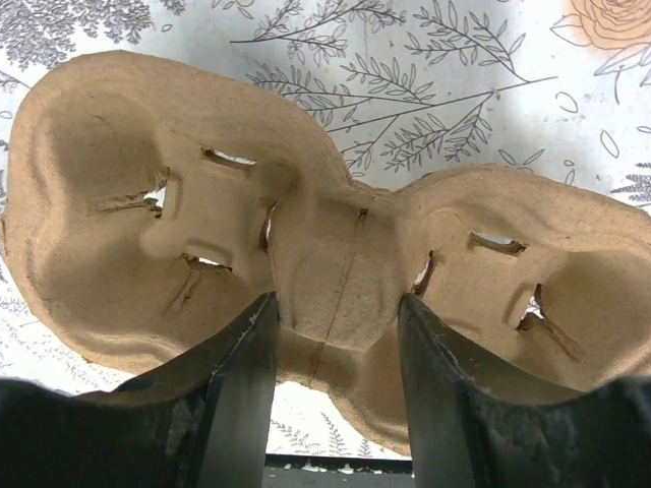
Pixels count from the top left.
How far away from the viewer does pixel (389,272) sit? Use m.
0.127 meters
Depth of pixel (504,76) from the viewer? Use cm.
17.6 centimeters
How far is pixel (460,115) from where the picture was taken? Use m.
0.186 meters
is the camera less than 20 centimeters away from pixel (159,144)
Yes
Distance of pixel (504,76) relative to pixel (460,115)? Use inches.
0.9 inches
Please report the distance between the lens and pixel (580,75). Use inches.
6.7 inches
